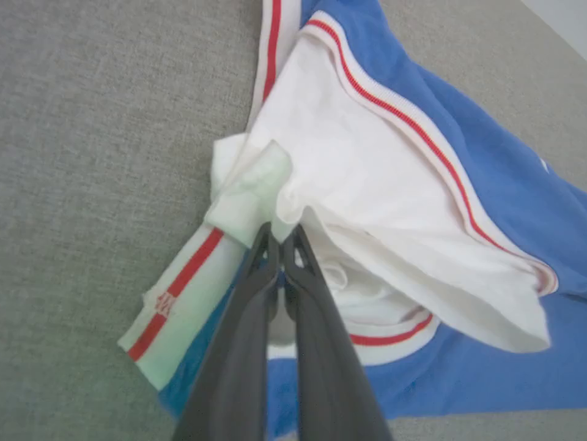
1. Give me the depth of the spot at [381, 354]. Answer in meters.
0.134 m.
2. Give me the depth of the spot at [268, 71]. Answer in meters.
0.132 m.
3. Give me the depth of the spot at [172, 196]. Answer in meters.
0.107 m.
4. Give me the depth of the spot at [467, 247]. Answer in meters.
0.167 m.
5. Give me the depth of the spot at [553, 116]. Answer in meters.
0.264 m.
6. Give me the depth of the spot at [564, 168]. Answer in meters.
0.250 m.
